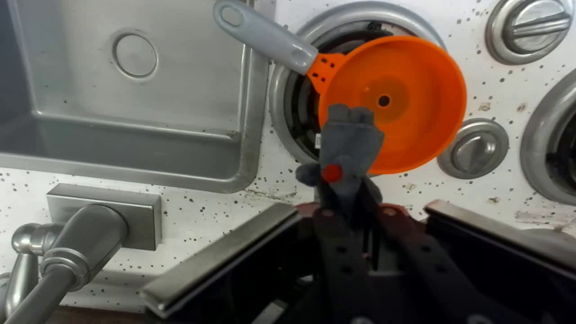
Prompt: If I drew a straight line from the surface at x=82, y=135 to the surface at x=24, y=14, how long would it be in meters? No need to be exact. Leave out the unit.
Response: 0.11

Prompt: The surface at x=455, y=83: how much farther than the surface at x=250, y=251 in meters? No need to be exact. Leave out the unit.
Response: 0.09

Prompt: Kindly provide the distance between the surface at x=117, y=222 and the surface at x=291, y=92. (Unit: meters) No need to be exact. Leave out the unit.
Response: 0.18

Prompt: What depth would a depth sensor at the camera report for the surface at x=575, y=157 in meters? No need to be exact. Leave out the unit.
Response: 0.25

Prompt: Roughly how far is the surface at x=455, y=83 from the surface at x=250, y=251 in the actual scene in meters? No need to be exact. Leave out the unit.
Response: 0.16

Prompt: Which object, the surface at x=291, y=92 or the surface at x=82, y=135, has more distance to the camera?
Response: surface at x=82, y=135

